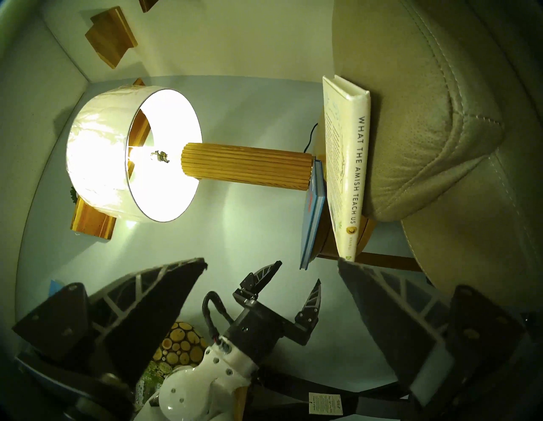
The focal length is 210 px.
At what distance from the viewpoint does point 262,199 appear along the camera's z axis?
1.016 metres

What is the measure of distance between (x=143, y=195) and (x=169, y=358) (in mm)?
798

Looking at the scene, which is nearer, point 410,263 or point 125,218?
point 410,263

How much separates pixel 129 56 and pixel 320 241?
1693 millimetres

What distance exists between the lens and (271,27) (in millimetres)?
937

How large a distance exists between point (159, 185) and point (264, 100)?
78.0 cm

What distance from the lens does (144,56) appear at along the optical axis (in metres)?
1.183

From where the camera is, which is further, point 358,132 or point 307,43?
point 307,43

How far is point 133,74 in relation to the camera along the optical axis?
134.5cm

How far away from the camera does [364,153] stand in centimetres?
15.9

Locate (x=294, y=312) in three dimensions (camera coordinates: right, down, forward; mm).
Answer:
(111, 453, 854)

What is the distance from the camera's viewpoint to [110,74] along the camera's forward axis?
1.338m

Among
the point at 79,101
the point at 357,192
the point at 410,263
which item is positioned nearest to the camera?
the point at 357,192

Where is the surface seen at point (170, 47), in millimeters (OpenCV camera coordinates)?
(-603, -978, 1110)

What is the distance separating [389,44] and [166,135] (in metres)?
0.968

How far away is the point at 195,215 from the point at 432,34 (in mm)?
1040

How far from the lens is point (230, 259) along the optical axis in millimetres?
937

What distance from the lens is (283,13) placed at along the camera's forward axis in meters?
0.849

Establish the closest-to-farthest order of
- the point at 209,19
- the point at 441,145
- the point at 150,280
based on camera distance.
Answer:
the point at 150,280 → the point at 441,145 → the point at 209,19

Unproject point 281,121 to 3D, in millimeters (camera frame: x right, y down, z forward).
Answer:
(72, -486, 1157)

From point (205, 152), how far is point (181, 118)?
11.64 inches

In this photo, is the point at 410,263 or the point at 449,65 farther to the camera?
the point at 410,263

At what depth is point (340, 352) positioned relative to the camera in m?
0.784
